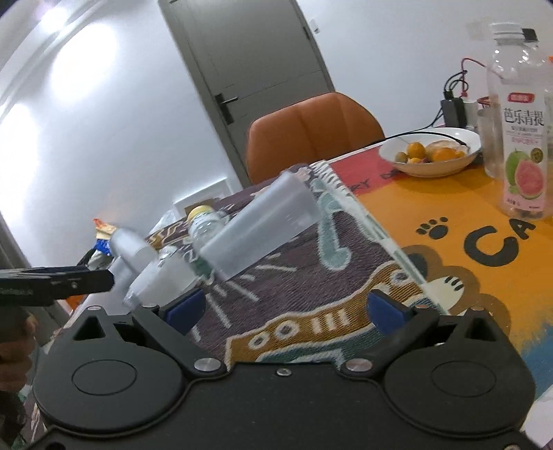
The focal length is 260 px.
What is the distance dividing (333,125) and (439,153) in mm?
554

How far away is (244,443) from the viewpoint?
33mm

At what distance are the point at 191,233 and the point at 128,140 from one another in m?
1.72

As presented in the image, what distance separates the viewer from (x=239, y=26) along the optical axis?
1.38 m

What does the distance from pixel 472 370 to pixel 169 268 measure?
0.33 m

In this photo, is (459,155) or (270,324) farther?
(459,155)

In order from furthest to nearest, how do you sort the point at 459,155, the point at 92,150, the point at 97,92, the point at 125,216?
the point at 125,216 → the point at 92,150 → the point at 97,92 → the point at 459,155

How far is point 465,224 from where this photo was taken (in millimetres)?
258

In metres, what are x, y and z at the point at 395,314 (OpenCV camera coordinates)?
(0.047, 0.036, 0.098)

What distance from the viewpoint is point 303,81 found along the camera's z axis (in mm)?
1609

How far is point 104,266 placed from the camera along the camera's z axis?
72.30 inches

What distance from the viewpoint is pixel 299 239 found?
35.4cm

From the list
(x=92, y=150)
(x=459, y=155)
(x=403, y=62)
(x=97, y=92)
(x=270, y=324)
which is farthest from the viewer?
(x=92, y=150)

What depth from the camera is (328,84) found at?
5.346 feet

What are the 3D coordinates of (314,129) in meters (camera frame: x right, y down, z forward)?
(0.104, -0.354, 0.867)

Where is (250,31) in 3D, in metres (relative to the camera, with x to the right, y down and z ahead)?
(-0.238, -1.379, 1.403)

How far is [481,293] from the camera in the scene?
0.18 m

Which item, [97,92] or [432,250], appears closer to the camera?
[432,250]

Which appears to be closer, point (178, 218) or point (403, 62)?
point (403, 62)

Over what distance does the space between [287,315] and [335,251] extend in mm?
103

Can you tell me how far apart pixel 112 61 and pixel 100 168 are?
85.5 cm

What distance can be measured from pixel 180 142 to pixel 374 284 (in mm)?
1822

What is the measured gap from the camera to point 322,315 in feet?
0.75
